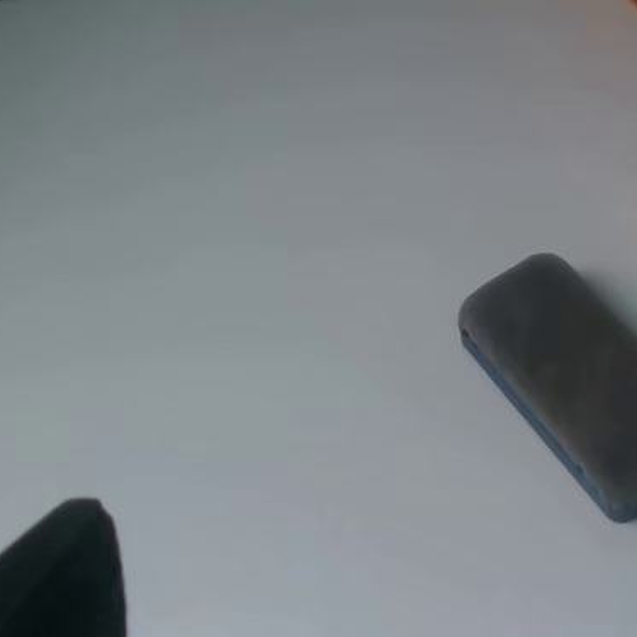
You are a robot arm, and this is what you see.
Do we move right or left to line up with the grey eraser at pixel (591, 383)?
The answer is right.
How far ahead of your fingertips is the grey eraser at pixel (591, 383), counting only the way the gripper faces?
Around 25.4 centimeters forward.
